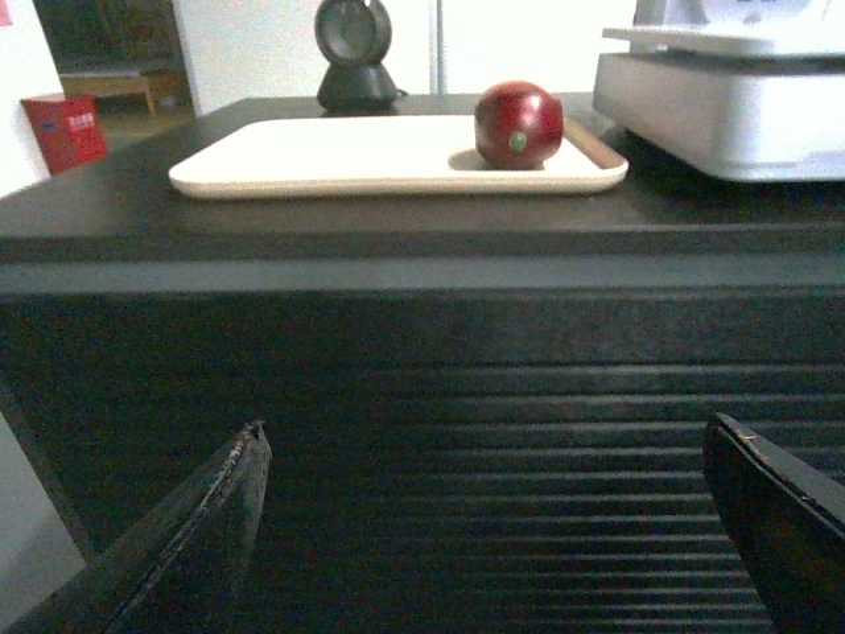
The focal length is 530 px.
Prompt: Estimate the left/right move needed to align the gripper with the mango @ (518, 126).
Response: Right 4.7 cm

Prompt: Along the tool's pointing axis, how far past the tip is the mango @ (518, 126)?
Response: 28.5 cm

